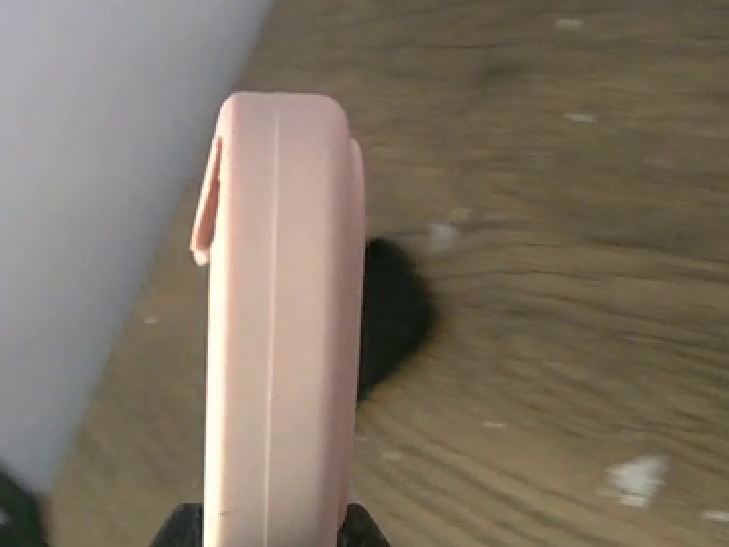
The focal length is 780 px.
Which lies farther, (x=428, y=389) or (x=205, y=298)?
(x=205, y=298)

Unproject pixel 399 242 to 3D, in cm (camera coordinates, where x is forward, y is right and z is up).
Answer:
(43.4, 1.8, 1.7)

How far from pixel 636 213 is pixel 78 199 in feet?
1.753

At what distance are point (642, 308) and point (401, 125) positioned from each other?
212 mm

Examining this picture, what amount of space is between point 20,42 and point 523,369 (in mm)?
541

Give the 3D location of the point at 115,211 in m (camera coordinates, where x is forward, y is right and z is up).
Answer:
(0.728, -0.242, 0.061)

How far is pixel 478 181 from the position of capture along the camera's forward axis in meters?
0.407

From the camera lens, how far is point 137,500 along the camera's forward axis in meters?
0.541

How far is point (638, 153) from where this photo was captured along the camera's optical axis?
34.1 cm

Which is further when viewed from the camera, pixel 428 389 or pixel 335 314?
pixel 428 389

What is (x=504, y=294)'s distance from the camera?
1.194ft

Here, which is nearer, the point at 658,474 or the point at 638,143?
the point at 658,474

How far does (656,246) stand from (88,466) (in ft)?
1.605

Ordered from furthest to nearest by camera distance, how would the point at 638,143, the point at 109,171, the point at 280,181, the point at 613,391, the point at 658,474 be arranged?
the point at 109,171 → the point at 638,143 → the point at 613,391 → the point at 658,474 → the point at 280,181

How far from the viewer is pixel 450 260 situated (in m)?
0.399

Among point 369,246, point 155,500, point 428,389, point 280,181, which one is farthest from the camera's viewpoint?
point 155,500

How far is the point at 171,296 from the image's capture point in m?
0.627

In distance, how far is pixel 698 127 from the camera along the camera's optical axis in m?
0.324

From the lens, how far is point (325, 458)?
0.220 ft

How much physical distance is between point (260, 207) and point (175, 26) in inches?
28.76

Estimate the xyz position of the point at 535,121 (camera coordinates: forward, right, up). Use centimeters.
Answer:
(39.3, 8.2, 7.4)

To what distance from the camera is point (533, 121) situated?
1.292 ft

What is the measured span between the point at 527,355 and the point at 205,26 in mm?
544
